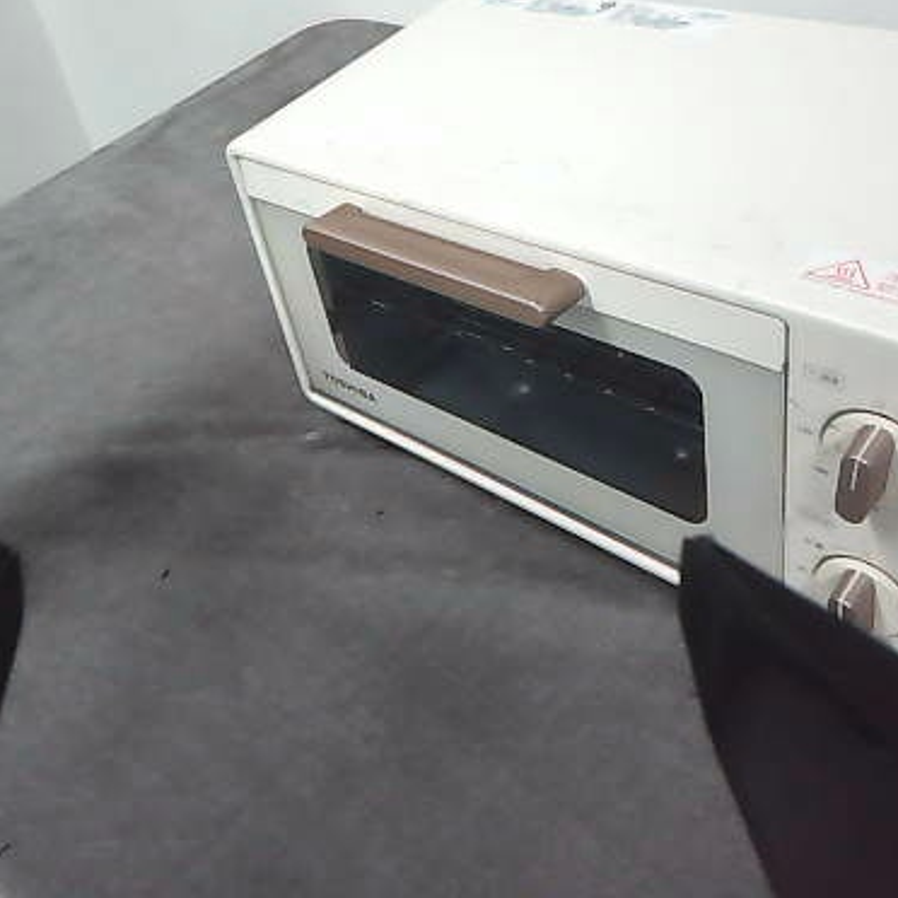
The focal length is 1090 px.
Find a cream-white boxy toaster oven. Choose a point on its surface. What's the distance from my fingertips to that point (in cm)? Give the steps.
Where the fingertips would meet: pixel (354, 576), depth ≈ 12.3 cm
Cream-white boxy toaster oven: pixel (672, 271), depth ≈ 39.2 cm
Ahead = object depth - fingertip depth = 39.2 - 12.3 = 26.9 cm
Right of the fingertips ≈ 11.7 cm
Down from the fingertips ≈ -4.5 cm
Straight-line distance = √(ahead² + right² + down²) = √(26.9² + 11.7² + (-4.5)²) = 29.7 cm
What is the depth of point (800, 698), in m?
0.094
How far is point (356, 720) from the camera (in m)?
0.504
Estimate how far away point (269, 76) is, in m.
1.116
